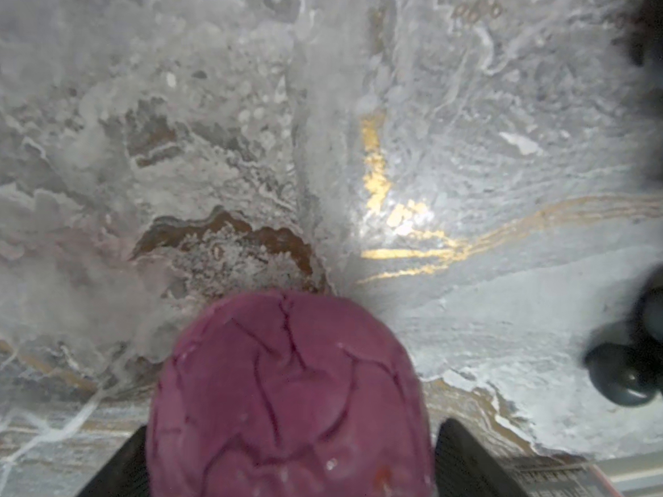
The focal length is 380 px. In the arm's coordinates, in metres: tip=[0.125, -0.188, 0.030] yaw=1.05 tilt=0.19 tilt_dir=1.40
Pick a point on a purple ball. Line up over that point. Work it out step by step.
Purple ball: at (289, 423)
Where the gripper would land: (282, 378)
Offset right in the image ≈ -0.004 m
Offset up in the image ≈ 0.030 m (measured parallel to the ground, though from here the point appears below the landing spot)
Image right, in the arm's axes = (cos(yaw), sin(yaw)) = (cos(1.05), sin(1.05)) = (0.498, 0.867)
Image up, in the arm's axes = (-sin(yaw), cos(yaw)) = (-0.867, 0.498)
Move = offset right × image right + offset up × image up = -0.004 × (0.498, 0.867) + 0.030 × (-0.867, 0.498) = (-0.028, 0.011) m
Target = tip + move = (0.125, -0.188) + (-0.028, 0.011) = (0.097, -0.177) m
Distance to move = √((-0.028)² + 0.011²) = 0.030 m
Lined up before moving (within 0.02 m)? 0.030 ≥ 0.02, so no
